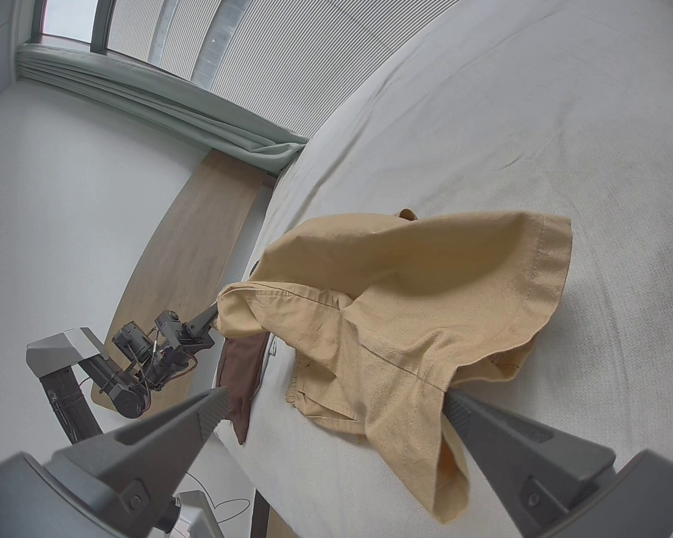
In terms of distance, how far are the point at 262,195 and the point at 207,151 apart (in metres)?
0.47

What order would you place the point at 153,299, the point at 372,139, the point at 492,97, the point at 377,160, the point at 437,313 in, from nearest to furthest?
the point at 437,313 < the point at 492,97 < the point at 377,160 < the point at 372,139 < the point at 153,299

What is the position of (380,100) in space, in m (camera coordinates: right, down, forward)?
(0.128, -0.491, 0.565)

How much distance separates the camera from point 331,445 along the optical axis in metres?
0.24

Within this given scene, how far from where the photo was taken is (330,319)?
25.3 centimetres

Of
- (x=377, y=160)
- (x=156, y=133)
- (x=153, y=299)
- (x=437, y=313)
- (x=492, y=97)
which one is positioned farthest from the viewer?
(x=156, y=133)

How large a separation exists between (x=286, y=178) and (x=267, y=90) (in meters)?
0.51

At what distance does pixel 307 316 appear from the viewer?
0.27m

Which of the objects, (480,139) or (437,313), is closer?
(437,313)

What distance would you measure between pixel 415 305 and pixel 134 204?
1359 millimetres

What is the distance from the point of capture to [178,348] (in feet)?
0.96

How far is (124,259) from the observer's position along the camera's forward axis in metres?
0.80

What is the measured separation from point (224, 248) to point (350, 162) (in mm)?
809

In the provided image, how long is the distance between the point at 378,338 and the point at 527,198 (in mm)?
186

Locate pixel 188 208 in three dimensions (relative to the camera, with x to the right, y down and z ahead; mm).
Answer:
(-758, -316, 1018)

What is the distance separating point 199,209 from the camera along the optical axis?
104.8 cm

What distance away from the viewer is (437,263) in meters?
0.16

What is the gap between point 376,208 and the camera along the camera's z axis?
362 millimetres

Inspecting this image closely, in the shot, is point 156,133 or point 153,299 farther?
point 156,133

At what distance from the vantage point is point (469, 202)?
219mm

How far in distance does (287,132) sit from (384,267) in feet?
4.12

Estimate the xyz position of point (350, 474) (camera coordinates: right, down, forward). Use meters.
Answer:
(0.017, 0.228, 0.195)
